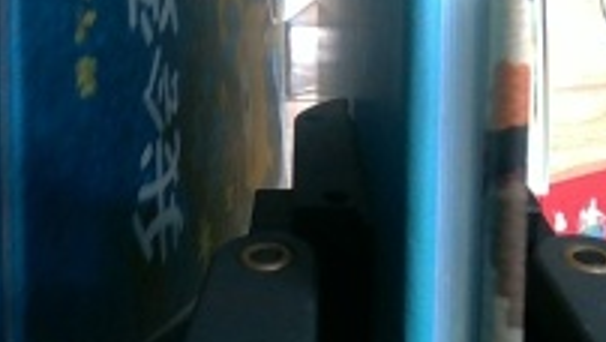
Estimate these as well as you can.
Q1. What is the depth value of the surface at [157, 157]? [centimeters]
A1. 15 cm

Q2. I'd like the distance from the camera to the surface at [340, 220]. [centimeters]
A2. 8 cm

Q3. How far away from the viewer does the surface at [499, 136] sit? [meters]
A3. 0.06 m

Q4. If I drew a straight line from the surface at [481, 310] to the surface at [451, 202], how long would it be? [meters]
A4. 0.01 m

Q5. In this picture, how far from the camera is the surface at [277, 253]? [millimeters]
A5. 78 mm

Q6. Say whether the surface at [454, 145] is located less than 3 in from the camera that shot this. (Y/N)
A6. Y

